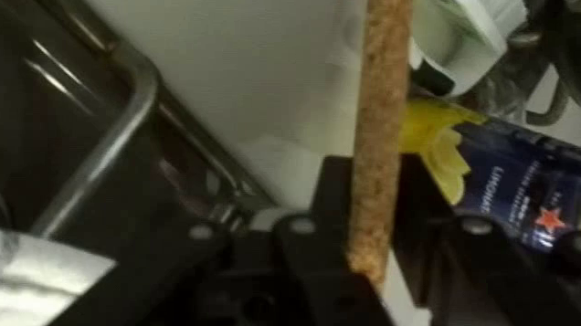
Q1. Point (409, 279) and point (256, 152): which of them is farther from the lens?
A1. Point (256, 152).

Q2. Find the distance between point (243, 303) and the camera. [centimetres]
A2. About 11.8 cm.

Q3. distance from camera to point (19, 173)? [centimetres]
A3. About 21.2 cm.

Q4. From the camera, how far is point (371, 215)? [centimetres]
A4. About 14.4 cm.

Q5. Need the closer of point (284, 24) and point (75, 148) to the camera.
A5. Point (75, 148).

